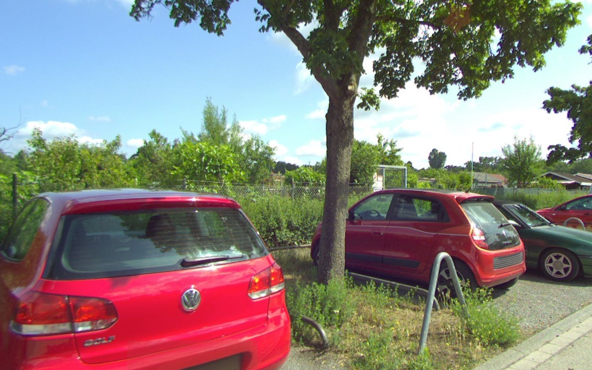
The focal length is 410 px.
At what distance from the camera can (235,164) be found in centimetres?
1613

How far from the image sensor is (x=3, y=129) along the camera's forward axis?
13364mm

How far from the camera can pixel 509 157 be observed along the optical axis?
98.8 feet

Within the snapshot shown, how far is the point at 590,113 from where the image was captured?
632 inches

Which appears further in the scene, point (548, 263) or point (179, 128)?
point (179, 128)

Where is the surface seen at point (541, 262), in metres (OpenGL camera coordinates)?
(4.44, -1.35, -7.26)

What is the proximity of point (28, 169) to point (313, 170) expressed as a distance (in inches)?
306

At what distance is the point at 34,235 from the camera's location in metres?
3.00

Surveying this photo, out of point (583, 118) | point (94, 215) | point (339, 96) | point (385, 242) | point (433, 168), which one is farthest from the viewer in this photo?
point (433, 168)

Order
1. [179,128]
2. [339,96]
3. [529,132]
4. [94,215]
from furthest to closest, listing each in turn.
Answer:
[179,128], [529,132], [339,96], [94,215]

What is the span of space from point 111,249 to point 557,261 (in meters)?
7.02

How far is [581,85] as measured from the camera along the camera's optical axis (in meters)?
19.6

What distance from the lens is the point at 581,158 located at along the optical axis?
17.9 meters

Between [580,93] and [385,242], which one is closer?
[385,242]

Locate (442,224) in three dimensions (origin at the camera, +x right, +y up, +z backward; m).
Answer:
(2.07, -0.54, -5.71)

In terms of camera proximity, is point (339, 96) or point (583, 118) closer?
point (339, 96)

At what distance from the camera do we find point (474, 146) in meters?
29.3

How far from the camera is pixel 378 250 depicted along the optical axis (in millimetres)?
6477

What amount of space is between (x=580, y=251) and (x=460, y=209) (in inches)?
111

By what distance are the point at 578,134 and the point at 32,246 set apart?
22688 mm

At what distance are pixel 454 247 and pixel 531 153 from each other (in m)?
27.6

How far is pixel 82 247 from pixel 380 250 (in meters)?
4.32

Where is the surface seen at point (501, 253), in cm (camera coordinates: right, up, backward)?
(279, -89, -547)
